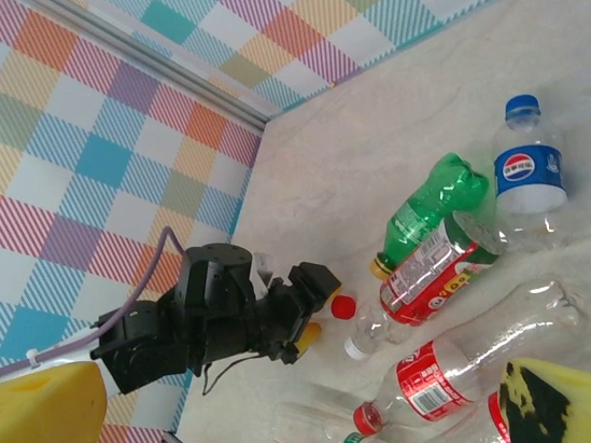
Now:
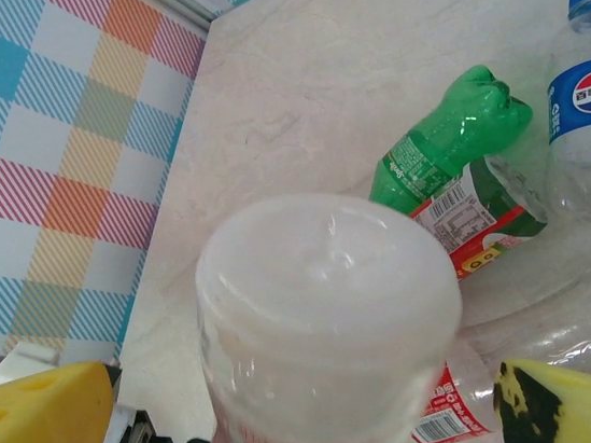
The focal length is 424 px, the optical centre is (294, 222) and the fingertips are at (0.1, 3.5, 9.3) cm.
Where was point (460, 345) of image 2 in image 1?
[442, 338]
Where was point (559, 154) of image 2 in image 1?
[498, 208]
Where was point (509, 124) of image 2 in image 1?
[475, 191]
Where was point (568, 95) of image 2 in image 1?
[501, 170]
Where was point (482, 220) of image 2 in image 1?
[452, 253]
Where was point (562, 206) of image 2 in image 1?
[508, 243]
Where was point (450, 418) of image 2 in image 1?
[438, 390]
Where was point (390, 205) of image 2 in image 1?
[397, 250]
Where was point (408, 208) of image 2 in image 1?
[409, 251]
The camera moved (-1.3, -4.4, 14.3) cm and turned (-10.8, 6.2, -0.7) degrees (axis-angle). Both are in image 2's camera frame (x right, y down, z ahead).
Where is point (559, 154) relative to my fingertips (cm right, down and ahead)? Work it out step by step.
Match in image 1: (498, 208)
Lens distortion: small
Without the rotation = (498, 208) rotated by (10.8, -6.2, 0.7) degrees = (449, 131)
Parallax in x = 449 - 559 = -110 px
Pixels from centre = 449 - 294 = 155 px
Depth = (focal length * move right - pixels from centre * move ahead) / parallax = (424 * (-1.3) - 155 * 14.3) / (-110) = (-551.2 - 2216.5) / (-110) = -2767.7 / (-110) = 25.2 cm
Right of the camera: about 15.9 cm
Down from the camera: about -4.1 cm
From the fingertips = (right, down, depth) - fingertips = (15.9, -4.1, 25.2) - (0.1, 3.5, 9.3) = (15.8, -7.6, 15.9) cm
Between the fingers? no
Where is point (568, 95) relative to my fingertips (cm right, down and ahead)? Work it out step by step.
Match in image 1: (501, 170)
Lens distortion: small
Without the rotation = (501, 170) rotated by (10.8, -6.2, 0.7) degrees = (455, 93)
Parallax in x = 455 - 568 = -113 px
Pixels from centre = 455 - 294 = 161 px
Depth = (focal length * move right - pixels from centre * move ahead) / parallax = (424 * (-1.3) - 161 * 14.3) / (-113) = (-551.2 - 2302.3) / (-113) = -2853.5 / (-113) = 25.3 cm
Right of the camera: about 16.6 cm
Down from the camera: about -7.6 cm
From the fingertips = (right, down, depth) - fingertips = (16.6, -7.6, 25.3) - (0.1, 3.5, 9.3) = (16.5, -11.1, 16.0) cm
Between the fingers? no
